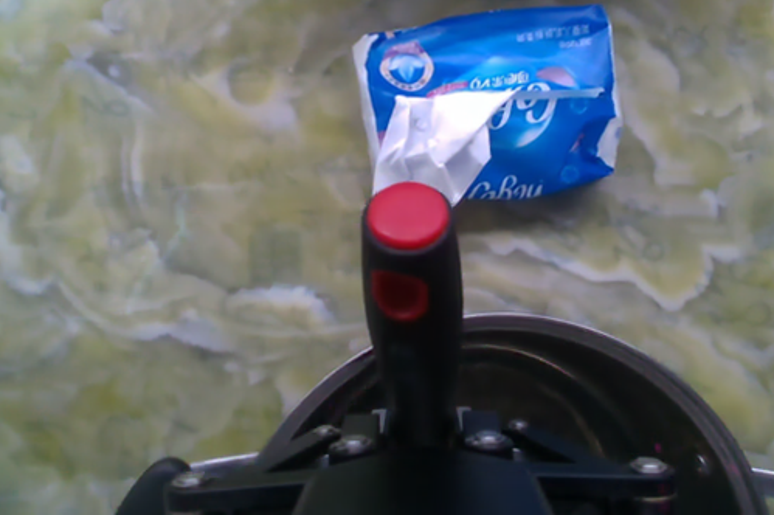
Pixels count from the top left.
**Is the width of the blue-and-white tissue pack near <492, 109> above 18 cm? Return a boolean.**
False

